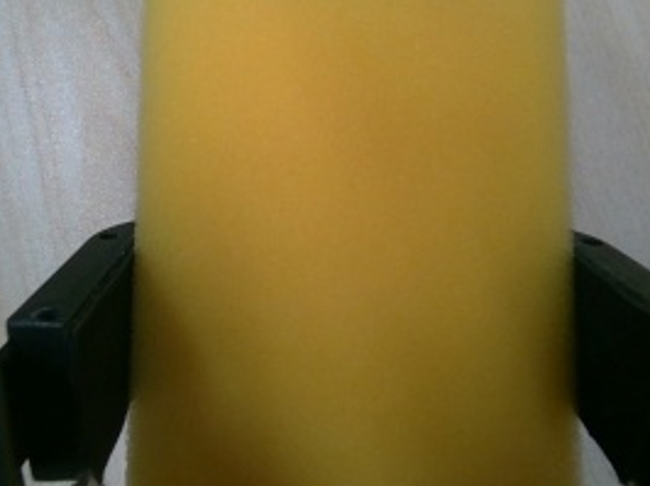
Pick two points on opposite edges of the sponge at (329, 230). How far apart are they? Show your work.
True size ≈ 6.7 cm
Edge pixels: (138, 230), (568, 230)
Apparent size = 568 - 138 = 430 px
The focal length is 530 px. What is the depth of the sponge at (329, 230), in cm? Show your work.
Distance from the camera = focal length · true size / apparent size = 530 · 6.7 / 430 = 8.3 cm
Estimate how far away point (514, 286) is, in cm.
8.1
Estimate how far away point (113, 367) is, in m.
0.076
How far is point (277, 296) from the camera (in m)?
0.081
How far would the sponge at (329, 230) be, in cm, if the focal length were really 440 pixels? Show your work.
Distance from the camera = focal length · true size / apparent size = 440 · 6.7 / 430 = 6.9 cm
